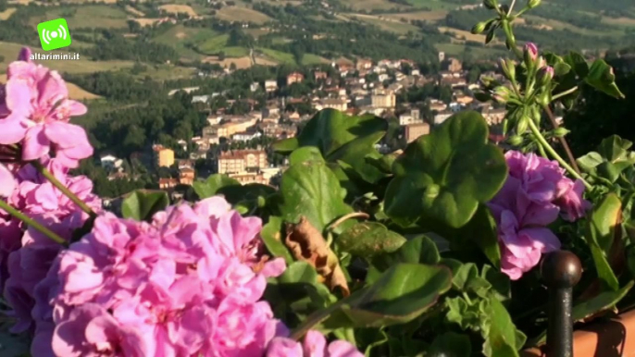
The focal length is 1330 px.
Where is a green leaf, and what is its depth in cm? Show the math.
Pixel: (446, 173)
Edge pixels: (391, 217), (487, 137)
Size in pixels = √((487 - 391)² + (217 - 137)²) = 125 px
Physical size ≈ 8.2 cm
Distance = focal length × physical size / size in pixels = 1330 × 8.2 / 125 = 87.2 cm
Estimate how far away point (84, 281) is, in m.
0.805
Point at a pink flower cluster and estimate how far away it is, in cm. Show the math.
Pixel: (533, 210)
Edge pixels: (511, 278), (548, 160)
Size in pixels = √((548 - 511)² + (278 - 160)²) = 124 px
Physical size ≈ 8.1 cm
Distance = focal length × physical size / size in pixels = 1330 × 8.1 / 124 = 86.9 cm
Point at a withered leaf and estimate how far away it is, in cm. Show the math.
Pixel: (316, 253)
Edge pixels: (291, 224), (349, 294)
Size in pixels = √((349 - 291)² + (294 - 224)²) = 91 px
Physical size ≈ 5.8 cm
Distance = focal length × physical size / size in pixels = 1330 × 5.8 / 91 = 84.8 cm
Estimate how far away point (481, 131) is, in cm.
86.0
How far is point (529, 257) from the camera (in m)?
0.864
